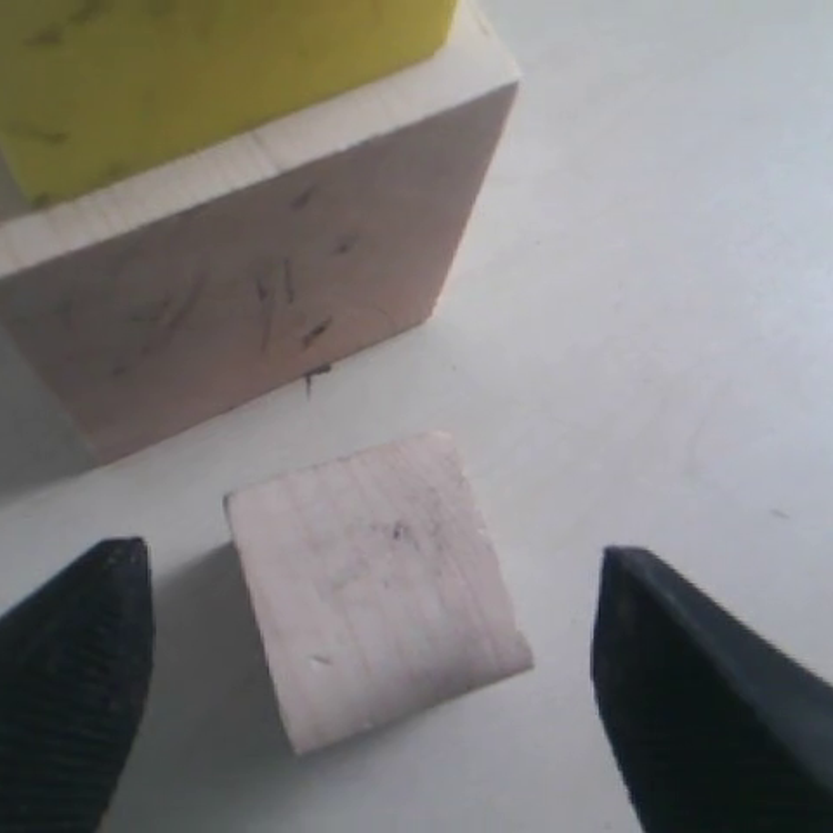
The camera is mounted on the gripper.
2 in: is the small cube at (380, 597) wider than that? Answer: No
